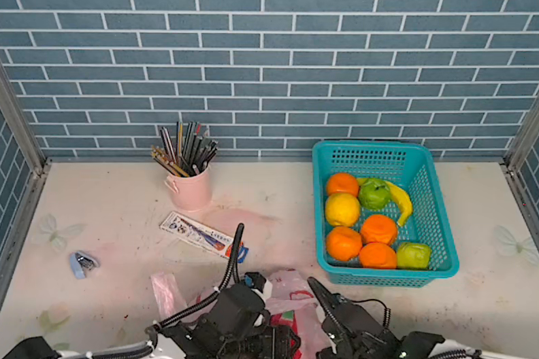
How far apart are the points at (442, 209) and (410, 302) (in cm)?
19.7
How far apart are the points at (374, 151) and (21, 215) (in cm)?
84.1
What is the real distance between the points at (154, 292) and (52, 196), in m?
0.51
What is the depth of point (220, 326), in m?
0.69
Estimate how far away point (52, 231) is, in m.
1.10
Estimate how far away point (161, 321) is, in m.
0.70
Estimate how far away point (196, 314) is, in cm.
70.4
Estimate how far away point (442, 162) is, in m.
1.28
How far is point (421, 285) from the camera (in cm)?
99.1
